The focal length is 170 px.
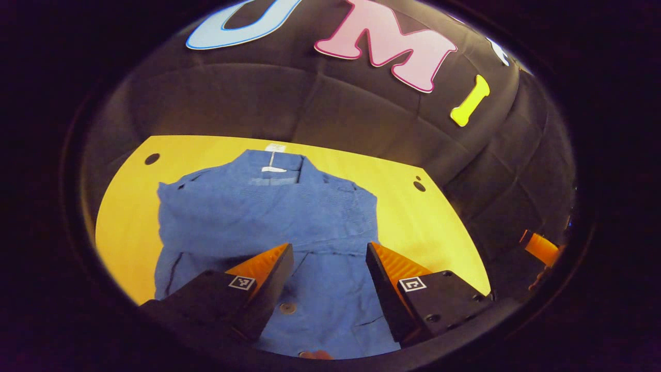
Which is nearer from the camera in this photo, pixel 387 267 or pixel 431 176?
pixel 387 267

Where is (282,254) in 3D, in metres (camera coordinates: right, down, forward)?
(-0.038, 0.060, 0.118)

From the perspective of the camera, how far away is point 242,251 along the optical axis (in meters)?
0.189

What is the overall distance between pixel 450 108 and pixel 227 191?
0.699 meters

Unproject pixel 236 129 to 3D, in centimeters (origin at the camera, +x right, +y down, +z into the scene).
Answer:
(-27.4, -19.6, 39.8)

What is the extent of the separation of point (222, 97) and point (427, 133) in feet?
2.175

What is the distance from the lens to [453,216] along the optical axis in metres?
0.457

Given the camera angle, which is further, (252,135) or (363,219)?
(252,135)

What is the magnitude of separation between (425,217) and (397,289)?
40.8 centimetres

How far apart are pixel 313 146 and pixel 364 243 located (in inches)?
14.85

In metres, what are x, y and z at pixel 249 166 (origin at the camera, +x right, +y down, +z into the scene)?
(-0.182, -0.056, 0.336)

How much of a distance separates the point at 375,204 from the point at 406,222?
0.358 ft

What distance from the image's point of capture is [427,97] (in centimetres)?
36.8

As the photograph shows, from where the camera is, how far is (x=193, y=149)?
33.7 cm

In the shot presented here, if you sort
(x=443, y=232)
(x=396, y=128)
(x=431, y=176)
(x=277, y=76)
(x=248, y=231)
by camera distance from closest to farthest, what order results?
(x=248, y=231) → (x=277, y=76) → (x=443, y=232) → (x=396, y=128) → (x=431, y=176)

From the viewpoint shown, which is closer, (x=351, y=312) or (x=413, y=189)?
(x=351, y=312)

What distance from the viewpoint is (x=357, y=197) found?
341 millimetres

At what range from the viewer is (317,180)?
36.8cm

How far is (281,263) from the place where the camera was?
0.348 feet

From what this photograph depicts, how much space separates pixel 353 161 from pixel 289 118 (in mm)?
249

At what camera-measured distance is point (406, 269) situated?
9.1 centimetres

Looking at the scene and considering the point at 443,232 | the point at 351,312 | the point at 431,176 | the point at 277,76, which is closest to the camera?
the point at 351,312

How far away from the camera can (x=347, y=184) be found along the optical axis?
375mm
